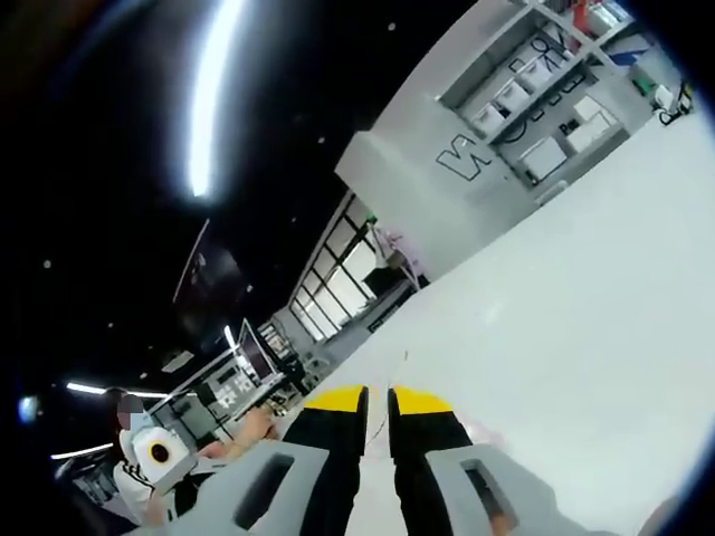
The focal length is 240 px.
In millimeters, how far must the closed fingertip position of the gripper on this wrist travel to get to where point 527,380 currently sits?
150

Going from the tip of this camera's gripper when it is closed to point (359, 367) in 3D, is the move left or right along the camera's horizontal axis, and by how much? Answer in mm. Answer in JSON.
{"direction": "left", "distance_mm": 49}

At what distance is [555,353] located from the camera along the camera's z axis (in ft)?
0.550

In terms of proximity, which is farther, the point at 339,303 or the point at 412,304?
the point at 339,303

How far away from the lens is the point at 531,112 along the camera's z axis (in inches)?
52.20

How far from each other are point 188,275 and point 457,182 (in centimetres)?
235.4

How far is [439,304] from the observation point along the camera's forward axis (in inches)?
28.15

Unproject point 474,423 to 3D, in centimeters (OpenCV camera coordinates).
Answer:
(9.8, 13.8, 17.8)

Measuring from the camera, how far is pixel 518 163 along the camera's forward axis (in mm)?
1651

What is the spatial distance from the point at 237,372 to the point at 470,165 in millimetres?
5999

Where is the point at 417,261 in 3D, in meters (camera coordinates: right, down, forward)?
(0.556, -0.197, 2.813)

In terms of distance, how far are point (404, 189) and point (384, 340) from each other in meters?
2.088

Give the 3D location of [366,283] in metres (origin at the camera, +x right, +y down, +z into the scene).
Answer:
(-0.068, 0.083, 4.008)

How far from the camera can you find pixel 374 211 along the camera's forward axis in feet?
9.348

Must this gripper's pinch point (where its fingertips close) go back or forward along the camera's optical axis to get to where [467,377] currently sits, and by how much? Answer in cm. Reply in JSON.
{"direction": "forward", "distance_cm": 13.3}

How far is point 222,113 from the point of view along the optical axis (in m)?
1.337

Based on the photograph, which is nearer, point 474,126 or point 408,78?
point 474,126

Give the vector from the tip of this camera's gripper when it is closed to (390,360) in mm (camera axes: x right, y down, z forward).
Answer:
(37, 148, 434)

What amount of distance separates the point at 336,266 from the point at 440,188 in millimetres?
2883

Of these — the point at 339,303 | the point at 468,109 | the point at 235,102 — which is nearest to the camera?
the point at 235,102

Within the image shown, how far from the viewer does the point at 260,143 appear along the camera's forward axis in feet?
6.321

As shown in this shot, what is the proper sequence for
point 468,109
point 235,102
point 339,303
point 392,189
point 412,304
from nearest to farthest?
point 412,304 → point 235,102 → point 468,109 → point 392,189 → point 339,303

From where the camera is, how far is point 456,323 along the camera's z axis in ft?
1.520

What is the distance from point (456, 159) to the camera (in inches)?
80.79

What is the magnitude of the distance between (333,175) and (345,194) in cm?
61.3

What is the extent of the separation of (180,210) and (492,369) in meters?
2.794

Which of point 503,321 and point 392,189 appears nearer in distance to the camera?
point 503,321
